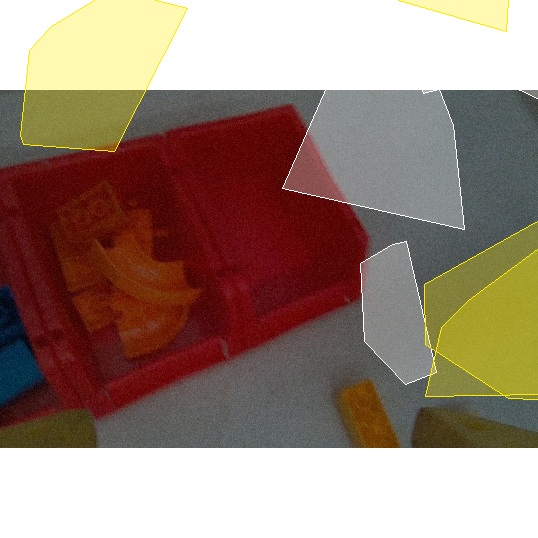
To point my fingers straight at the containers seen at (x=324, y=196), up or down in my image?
up

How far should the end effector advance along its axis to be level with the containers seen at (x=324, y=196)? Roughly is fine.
24 centimeters

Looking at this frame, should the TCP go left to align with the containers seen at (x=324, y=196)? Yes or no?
no

